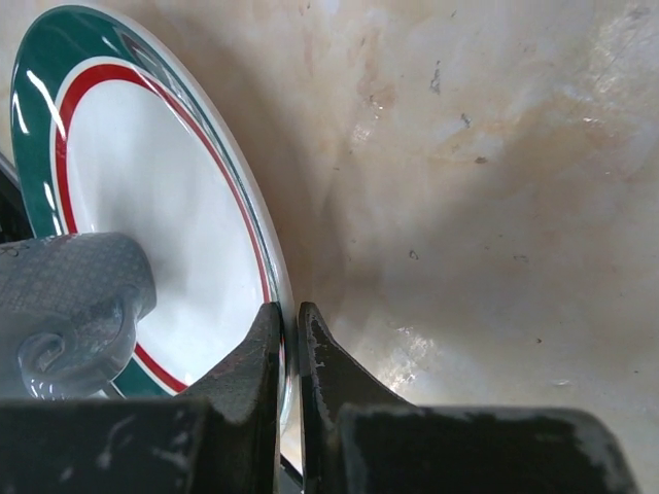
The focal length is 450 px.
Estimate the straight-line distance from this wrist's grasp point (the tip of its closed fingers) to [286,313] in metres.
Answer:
0.02

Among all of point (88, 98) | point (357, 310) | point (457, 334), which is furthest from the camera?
point (88, 98)

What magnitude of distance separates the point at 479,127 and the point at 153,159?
0.13 m

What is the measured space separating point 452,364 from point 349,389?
6.3 centimetres

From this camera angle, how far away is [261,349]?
0.10 meters

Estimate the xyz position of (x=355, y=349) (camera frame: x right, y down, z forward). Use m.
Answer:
(0.009, 0.035, 0.154)

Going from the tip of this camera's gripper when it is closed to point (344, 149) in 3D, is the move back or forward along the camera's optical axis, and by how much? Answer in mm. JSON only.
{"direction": "back", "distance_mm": 19}

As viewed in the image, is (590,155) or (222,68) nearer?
(590,155)

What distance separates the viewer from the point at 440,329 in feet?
0.43

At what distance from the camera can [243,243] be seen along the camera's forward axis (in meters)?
0.17

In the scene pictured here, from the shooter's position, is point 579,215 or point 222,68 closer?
point 579,215

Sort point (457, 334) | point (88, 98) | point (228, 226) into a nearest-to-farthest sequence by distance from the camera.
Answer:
1. point (457, 334)
2. point (228, 226)
3. point (88, 98)

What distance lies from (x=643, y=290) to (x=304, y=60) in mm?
101

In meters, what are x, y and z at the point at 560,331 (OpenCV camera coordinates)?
(0.056, 0.021, 0.110)

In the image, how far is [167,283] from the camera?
210 mm

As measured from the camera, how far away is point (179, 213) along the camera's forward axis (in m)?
0.18

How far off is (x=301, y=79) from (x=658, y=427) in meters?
0.12

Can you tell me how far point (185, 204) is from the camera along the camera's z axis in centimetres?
18.0

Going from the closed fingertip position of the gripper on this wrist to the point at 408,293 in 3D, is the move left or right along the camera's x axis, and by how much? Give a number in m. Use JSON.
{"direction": "right", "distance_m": 0.035}

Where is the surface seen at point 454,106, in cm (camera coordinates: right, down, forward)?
(2.9, -3.3, 10.7)

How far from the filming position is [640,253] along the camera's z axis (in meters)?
0.09

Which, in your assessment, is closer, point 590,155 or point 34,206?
point 590,155

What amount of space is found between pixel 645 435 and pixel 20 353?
194mm

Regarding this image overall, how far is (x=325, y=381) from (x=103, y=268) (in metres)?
0.15

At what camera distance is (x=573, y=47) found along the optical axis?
0.293 ft

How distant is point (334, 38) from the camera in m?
0.12

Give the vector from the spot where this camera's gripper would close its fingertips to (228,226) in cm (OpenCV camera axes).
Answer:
(-2.7, -2.9, 2.0)
